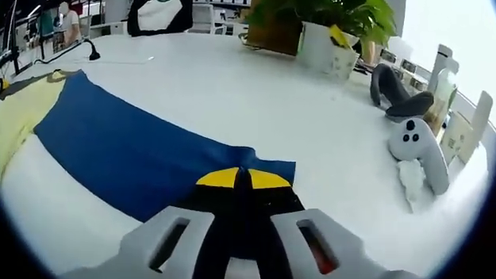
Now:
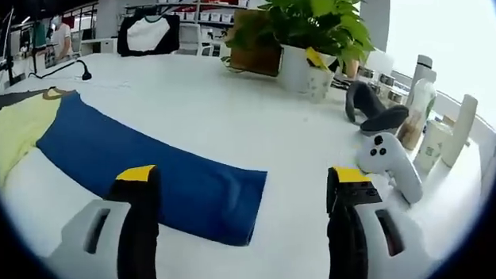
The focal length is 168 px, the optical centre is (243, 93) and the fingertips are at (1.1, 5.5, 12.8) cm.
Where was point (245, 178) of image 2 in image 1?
[271, 169]
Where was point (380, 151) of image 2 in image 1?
[413, 137]
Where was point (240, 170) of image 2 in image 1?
[266, 161]
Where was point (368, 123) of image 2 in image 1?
[394, 108]
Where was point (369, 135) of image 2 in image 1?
[396, 121]
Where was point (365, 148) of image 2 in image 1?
[396, 133]
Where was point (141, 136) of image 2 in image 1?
[152, 118]
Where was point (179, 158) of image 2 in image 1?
[197, 144]
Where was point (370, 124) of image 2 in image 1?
[396, 110]
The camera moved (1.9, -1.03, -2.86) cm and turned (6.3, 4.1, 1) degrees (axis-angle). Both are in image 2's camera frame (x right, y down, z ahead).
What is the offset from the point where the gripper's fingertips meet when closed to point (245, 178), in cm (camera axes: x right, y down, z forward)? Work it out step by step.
In image 1: (271, 169)
Lens distortion: too large to triangulate
Estimated depth ≈ 15.8 cm
Right of the camera ≈ 0.2 cm
Down from the camera ≈ 8.8 cm
Offset = (right, down, depth) - fingertips = (0.2, 8.8, 15.8) - (1.1, 5.5, 12.8) = (-0.9, 3.3, 3.0) cm
Between the fingers? no
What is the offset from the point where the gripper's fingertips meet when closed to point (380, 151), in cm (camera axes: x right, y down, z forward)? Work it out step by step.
In image 1: (413, 137)
Lens distortion: too large to triangulate
Estimated depth ≈ 15.5 cm
Right of the camera ≈ 18.1 cm
Down from the camera ≈ 7.7 cm
Offset = (right, down, depth) - fingertips = (18.1, 7.7, 15.5) - (1.1, 5.5, 12.8) = (17.0, 2.2, 2.7) cm
Between the fingers? no
